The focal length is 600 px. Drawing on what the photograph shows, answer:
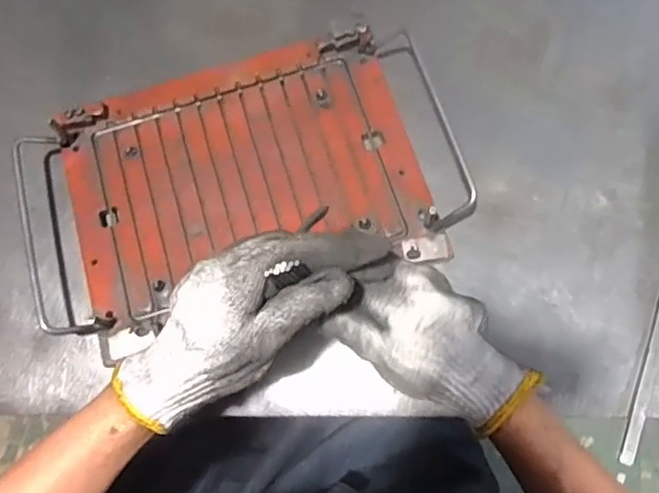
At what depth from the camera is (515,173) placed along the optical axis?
1.753 ft

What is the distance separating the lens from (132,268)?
1.694 feet

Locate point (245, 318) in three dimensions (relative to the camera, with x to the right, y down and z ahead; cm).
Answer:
(-4.7, 4.1, 33.7)

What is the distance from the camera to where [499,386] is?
0.36m

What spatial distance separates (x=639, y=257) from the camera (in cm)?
50.5

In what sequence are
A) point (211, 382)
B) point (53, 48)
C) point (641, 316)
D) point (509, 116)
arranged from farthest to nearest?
point (53, 48) > point (509, 116) > point (641, 316) > point (211, 382)

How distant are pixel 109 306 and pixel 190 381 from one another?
205 mm

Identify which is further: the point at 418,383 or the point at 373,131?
the point at 373,131

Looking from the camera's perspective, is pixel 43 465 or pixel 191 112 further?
pixel 191 112

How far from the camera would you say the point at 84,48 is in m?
0.61

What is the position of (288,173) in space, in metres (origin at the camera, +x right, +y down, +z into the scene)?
(-0.037, -0.065, 0.535)

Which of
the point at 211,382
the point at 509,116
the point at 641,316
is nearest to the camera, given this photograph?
the point at 211,382

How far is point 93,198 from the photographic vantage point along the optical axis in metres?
0.54

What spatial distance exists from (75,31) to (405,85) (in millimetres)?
345

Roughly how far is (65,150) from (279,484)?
1.207 feet

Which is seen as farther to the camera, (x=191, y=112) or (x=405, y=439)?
(x=405, y=439)

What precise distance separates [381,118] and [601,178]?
201mm

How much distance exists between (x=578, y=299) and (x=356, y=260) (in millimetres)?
245

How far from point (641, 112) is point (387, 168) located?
23.6 centimetres

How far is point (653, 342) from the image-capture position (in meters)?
0.48

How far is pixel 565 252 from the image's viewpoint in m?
0.51

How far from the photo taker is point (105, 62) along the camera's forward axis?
2.021 ft

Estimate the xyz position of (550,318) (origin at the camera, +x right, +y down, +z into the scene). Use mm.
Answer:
(183, 60, 498)
